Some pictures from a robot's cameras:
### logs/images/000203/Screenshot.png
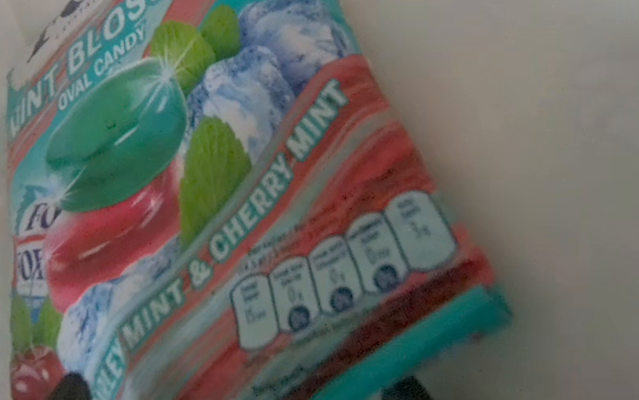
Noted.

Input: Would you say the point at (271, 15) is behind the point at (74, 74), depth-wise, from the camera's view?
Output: No.
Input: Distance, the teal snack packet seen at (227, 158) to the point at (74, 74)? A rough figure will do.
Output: 6 cm.
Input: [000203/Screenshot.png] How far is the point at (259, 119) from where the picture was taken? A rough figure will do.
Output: 12 cm.
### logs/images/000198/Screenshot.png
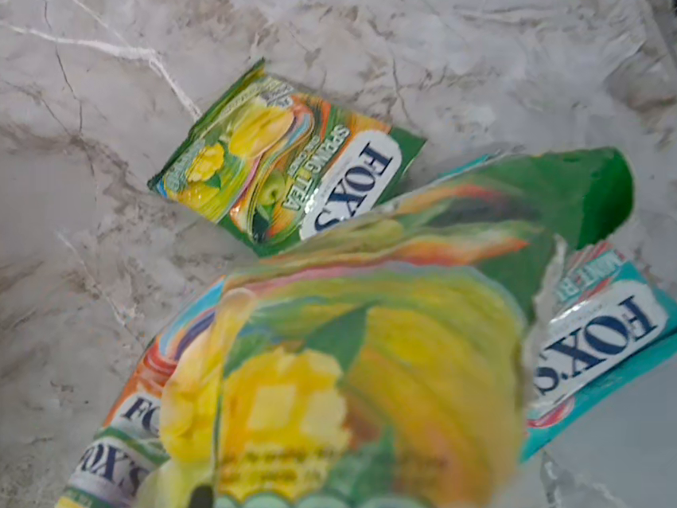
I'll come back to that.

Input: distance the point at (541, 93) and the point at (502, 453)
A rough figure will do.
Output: 41 cm.
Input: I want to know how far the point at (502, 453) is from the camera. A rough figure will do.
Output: 8 cm.
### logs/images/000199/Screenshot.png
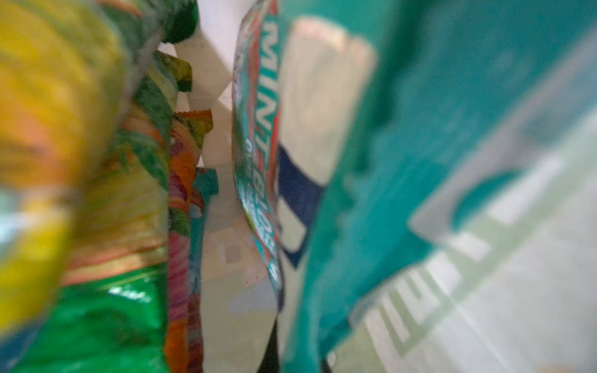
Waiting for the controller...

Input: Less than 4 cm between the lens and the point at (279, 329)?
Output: No.
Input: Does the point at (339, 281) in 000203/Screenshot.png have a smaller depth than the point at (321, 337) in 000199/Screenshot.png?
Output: No.
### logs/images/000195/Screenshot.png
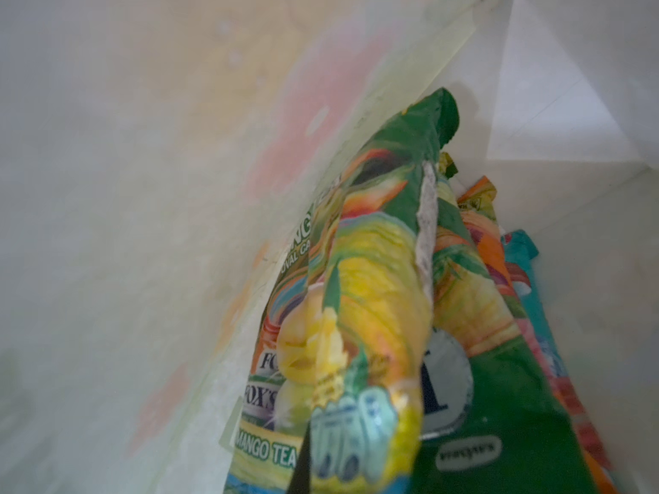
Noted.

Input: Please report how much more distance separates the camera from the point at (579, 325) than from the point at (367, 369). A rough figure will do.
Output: 9 cm.
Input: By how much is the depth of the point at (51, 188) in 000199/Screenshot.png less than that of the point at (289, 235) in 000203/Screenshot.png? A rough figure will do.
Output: 7 cm.
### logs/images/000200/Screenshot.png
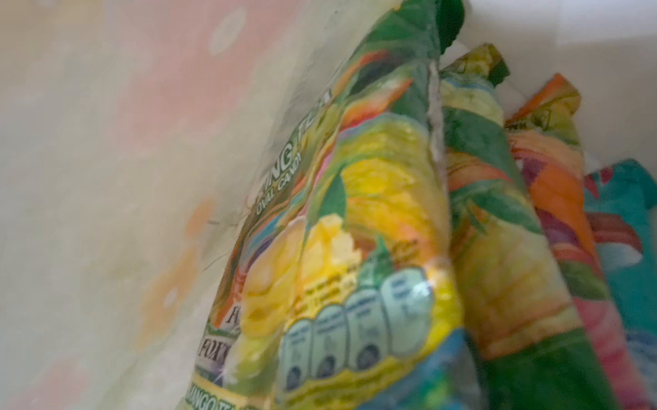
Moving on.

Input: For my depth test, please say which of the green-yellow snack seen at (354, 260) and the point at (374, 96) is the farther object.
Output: The point at (374, 96).
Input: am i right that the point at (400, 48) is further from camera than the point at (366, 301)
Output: Yes.
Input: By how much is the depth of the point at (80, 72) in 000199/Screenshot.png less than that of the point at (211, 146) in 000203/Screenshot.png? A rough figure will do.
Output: 7 cm.
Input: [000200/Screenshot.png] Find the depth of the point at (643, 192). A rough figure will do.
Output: 15 cm.
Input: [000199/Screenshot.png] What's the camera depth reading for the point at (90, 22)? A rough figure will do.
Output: 5 cm.
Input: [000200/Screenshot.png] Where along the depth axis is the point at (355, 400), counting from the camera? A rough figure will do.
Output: 7 cm.
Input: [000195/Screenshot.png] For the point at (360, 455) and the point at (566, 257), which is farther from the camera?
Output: The point at (566, 257).
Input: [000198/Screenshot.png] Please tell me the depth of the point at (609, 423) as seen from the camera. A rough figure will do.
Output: 35 cm.
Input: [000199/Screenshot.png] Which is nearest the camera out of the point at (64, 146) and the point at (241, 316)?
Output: The point at (64, 146).
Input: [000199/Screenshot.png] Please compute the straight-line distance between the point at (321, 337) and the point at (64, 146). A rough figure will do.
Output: 8 cm.
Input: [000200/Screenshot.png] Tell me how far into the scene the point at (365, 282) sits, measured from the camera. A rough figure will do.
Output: 8 cm.
